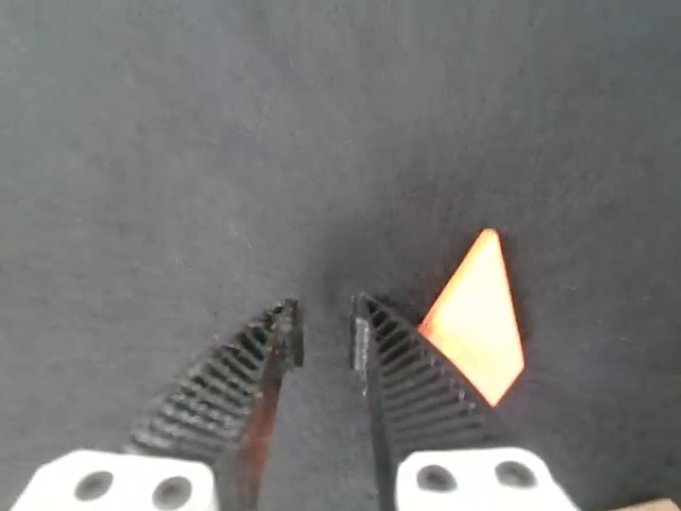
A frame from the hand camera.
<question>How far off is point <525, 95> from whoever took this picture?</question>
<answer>~118 millimeters</answer>
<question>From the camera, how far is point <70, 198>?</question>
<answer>~135 millimeters</answer>
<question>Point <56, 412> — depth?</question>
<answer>~148 millimeters</answer>
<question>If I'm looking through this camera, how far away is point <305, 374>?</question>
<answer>~136 millimeters</answer>
